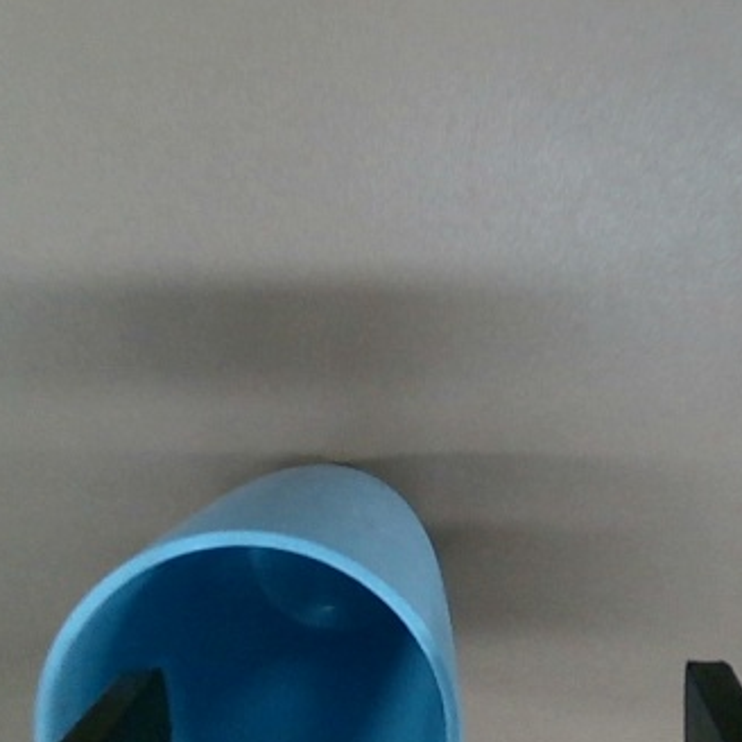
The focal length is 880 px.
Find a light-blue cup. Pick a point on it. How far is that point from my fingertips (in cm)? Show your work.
Where the fingertips would meet: pixel (427, 682), depth ≈ 16.4 cm
Light-blue cup: pixel (290, 614), depth ≈ 25.9 cm
Ahead = object depth − fingertip depth = 25.9 − 16.4 = 9.5 cm
Right of the fingertips ≈ -4.7 cm
Down from the fingertips ≈ 1.5 cm
Distance = √(ahead² + right² + down²) = √(9.5² + (-4.7)² + 1.5²) = 10.7 cm
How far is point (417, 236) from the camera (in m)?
0.247
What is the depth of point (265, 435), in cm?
25.3
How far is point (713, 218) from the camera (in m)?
0.246
